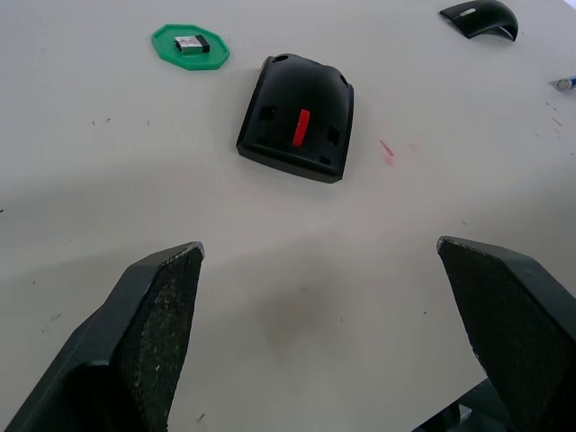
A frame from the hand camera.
Tell me: the point at column 192, row 304 or the small silvery receiver located at column 191, row 42, which is nearer the camera? the point at column 192, row 304
What depth does the camera see the point at column 293, row 76 at? 19.7cm
distance from the small silvery receiver located at column 191, row 42 to the point at column 326, row 330? 18.3cm
How far from the camera would you say the point at column 264, row 260 is? 14.5cm
